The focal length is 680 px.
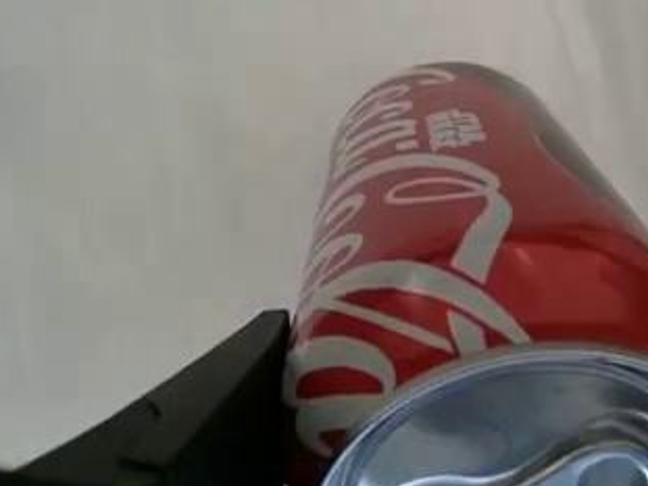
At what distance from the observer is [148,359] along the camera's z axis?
26.8 centimetres

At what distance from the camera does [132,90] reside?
0.258 m

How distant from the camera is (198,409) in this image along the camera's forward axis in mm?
75

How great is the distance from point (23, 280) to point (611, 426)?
243 mm

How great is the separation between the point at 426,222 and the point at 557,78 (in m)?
0.170

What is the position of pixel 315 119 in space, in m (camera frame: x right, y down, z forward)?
(-0.002, -0.045, 0.249)

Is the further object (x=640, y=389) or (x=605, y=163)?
(x=605, y=163)

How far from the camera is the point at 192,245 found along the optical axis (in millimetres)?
260

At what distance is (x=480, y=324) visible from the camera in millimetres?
75

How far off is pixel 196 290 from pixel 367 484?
0.620 feet

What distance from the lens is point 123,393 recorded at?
0.271 meters

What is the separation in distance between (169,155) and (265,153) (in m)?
0.035

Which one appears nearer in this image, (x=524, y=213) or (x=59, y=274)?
(x=524, y=213)

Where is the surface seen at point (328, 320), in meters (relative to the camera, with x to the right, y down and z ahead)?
(0.001, 0.010, 0.086)

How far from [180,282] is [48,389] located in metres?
0.065

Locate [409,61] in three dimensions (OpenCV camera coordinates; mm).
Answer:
(31, -65, 241)

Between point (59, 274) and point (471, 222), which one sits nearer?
point (471, 222)

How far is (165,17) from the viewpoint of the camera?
0.253 meters

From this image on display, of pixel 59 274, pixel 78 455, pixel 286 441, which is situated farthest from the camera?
pixel 59 274

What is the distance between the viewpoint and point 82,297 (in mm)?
269

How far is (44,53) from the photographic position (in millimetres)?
261

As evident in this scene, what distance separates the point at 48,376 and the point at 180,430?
0.732 feet

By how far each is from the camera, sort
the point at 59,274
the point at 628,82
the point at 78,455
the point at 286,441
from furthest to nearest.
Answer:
the point at 59,274 > the point at 628,82 > the point at 286,441 > the point at 78,455
